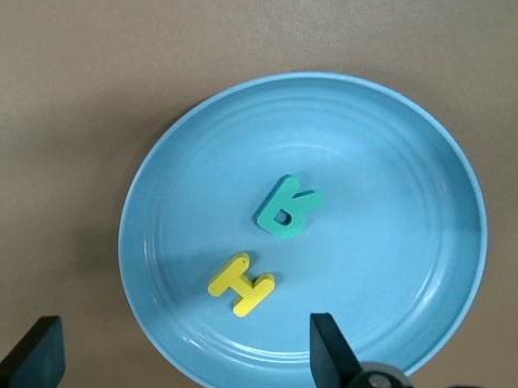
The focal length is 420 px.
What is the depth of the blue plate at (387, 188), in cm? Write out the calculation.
True size ≈ 19.3 cm
Opposite edges: (129, 302), (473, 173)
Size in pixels = √((473 - 129)² + (302 - 173)²) = 367 px
Distance from the camera = focal length × true size / size in pixels = 420 × 19.3 / 367 = 22.1 cm
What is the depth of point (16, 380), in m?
0.115
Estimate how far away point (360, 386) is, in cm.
10.3
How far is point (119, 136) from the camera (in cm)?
23.8
